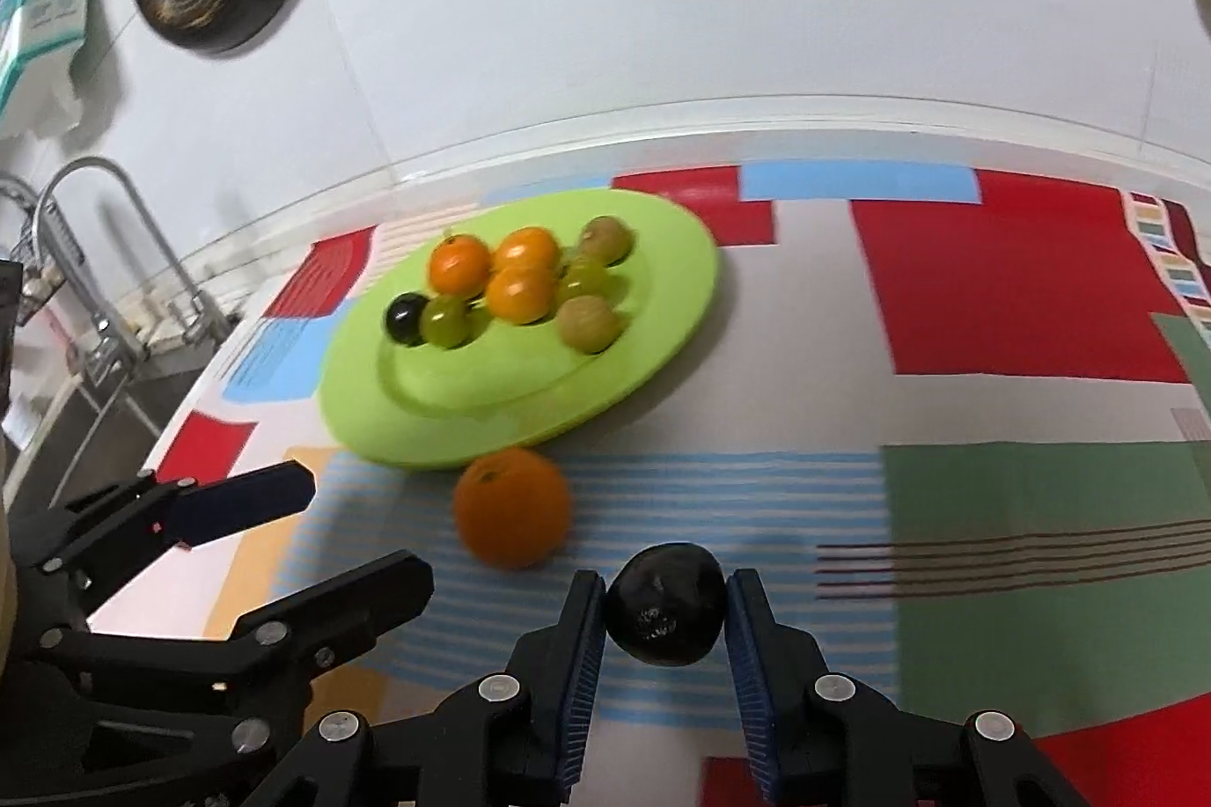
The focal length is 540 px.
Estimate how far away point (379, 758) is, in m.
0.061
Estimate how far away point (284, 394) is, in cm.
28.2
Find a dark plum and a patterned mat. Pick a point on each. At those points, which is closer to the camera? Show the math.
Dark plum: pixel (668, 605), depth: about 10.5 cm
Patterned mat: pixel (1009, 293), depth: about 22.8 cm
Comparison: 10.5 < 22.8
Closer to the camera: dark plum
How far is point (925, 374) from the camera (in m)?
0.206
